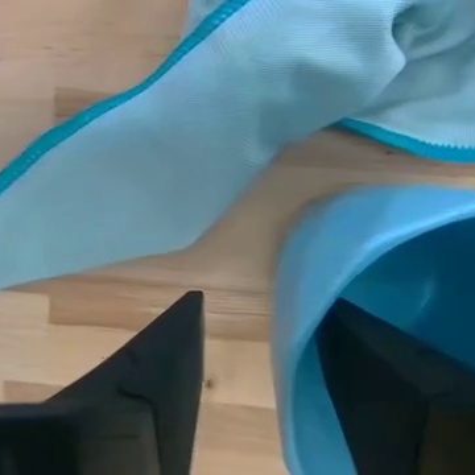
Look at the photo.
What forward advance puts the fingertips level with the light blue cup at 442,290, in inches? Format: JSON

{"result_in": 2.2}

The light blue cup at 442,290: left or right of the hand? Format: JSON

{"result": "right"}

